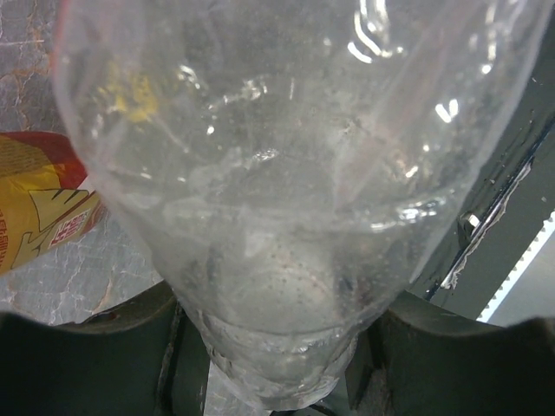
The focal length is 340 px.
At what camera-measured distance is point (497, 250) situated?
305 mm

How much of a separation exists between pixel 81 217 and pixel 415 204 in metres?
0.262

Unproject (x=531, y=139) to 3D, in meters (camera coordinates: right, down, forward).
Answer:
(0.215, -0.061, 0.291)

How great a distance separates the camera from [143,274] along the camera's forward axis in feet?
0.898

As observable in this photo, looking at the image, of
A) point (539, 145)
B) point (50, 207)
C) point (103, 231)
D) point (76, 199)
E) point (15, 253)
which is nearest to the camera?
point (15, 253)

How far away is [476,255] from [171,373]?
0.298 meters

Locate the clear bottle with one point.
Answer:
(286, 173)

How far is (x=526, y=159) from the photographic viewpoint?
0.965 ft

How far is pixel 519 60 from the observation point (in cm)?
28.7

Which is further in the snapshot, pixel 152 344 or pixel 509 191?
pixel 509 191

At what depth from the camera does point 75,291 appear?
269mm

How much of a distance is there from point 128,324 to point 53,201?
13.5 cm

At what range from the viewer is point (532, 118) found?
0.946 ft

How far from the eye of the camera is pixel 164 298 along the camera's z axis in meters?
0.088

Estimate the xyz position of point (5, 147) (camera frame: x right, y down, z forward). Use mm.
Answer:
(-138, -31, 168)

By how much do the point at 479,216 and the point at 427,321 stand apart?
272 mm

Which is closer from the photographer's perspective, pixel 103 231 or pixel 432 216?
pixel 103 231

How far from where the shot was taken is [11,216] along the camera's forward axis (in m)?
0.141
